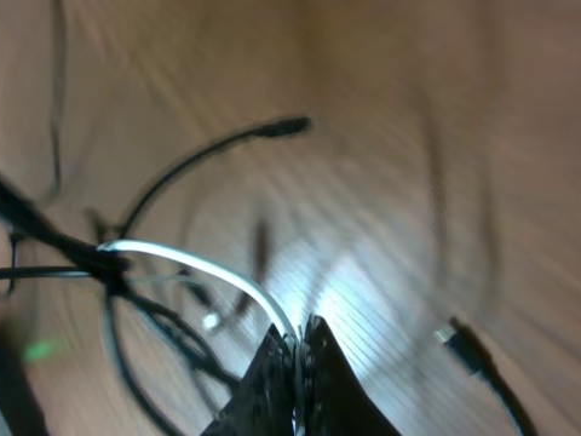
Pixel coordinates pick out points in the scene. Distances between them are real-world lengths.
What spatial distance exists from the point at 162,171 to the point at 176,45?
102 millimetres

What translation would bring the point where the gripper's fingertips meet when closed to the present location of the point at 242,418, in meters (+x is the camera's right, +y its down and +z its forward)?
(-0.006, -0.006, -0.040)

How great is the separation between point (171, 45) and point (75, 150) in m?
0.154

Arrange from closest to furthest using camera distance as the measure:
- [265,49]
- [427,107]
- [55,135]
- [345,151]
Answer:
1. [427,107]
2. [345,151]
3. [265,49]
4. [55,135]

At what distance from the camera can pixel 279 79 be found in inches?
10.50

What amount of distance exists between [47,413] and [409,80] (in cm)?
49.6

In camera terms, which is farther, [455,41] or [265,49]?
[265,49]

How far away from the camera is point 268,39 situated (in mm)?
270

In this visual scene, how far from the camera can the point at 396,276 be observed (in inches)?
9.11

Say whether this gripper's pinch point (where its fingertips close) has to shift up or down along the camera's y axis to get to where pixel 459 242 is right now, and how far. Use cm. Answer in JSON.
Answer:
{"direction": "up", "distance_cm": 2.1}

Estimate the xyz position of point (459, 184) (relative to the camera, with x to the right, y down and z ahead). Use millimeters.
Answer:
(91, -18, 213)

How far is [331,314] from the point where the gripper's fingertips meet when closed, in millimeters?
163

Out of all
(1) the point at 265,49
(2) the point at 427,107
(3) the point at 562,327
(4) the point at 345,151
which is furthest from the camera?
(1) the point at 265,49

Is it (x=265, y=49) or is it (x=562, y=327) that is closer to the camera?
(x=562, y=327)

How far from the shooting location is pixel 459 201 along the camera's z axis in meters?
0.213

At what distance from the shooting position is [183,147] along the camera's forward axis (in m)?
0.313

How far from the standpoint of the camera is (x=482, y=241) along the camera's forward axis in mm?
208

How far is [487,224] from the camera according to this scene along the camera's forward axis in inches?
8.14

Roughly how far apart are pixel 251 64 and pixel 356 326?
0.630 feet

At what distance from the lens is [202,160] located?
303mm

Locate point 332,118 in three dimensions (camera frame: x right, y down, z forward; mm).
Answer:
(26, -63, 248)

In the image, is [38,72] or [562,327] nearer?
[562,327]

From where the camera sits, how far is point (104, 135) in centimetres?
36.2

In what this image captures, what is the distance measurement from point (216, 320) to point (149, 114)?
18.0cm

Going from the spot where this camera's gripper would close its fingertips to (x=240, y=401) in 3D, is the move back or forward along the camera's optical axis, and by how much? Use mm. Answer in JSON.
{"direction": "back", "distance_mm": 35}

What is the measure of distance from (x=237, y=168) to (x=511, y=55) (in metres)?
0.181

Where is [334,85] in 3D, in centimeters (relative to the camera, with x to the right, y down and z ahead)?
(2.8, -8.3, 24.7)
